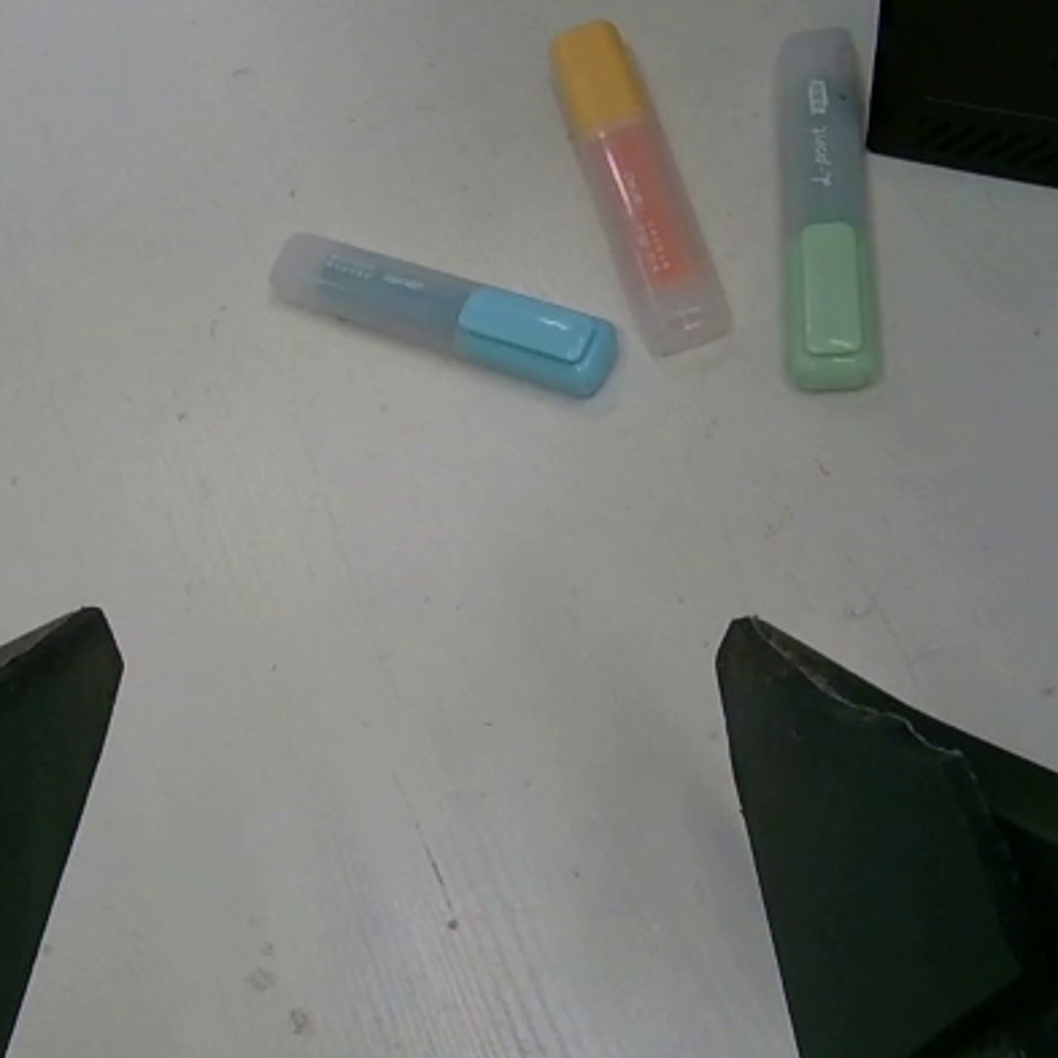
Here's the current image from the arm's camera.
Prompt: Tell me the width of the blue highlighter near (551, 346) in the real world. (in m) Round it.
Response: roughly 0.02 meters

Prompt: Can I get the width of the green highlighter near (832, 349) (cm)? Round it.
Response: roughly 2 centimeters

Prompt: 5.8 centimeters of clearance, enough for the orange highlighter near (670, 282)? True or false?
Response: true

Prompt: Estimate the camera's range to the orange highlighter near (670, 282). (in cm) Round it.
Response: roughly 30 centimeters

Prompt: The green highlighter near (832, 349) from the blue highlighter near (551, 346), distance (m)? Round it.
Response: roughly 0.08 meters

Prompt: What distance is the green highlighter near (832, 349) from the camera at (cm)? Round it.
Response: roughly 28 centimeters

